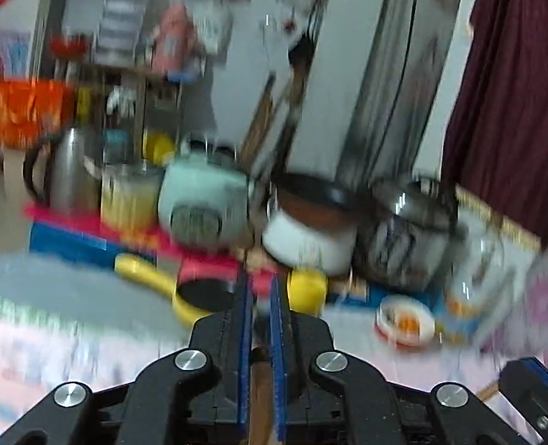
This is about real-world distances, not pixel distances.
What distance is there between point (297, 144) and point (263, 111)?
0.298m

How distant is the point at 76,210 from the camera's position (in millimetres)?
899

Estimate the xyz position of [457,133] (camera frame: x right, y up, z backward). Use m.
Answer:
(0.515, 0.239, -0.978)

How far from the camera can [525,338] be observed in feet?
2.124

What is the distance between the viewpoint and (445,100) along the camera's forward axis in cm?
115.4

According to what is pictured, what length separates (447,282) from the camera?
753mm

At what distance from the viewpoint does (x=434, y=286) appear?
957mm

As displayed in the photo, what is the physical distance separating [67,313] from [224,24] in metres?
1.954

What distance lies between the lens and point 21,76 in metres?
1.782

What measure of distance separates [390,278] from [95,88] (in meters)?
1.747

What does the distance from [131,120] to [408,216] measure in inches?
59.36

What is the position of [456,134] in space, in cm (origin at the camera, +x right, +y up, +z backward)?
(51.2, 23.6, -97.9)

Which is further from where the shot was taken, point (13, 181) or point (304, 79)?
point (304, 79)

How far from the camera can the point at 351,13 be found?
75.88 inches

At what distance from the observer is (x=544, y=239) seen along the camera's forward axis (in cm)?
61.6

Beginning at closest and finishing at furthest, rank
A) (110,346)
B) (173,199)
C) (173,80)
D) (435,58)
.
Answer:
(110,346) → (173,199) → (173,80) → (435,58)

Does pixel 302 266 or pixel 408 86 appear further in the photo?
pixel 408 86

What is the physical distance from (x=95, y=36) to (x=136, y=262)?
1.642 metres

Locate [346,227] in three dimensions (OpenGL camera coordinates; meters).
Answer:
(0.165, -0.012, -0.876)

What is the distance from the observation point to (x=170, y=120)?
208.0cm

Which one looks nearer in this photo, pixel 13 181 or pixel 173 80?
pixel 13 181

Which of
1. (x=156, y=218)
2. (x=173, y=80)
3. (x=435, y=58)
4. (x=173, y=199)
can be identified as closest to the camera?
(x=173, y=199)

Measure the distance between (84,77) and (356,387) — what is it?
2.291 metres
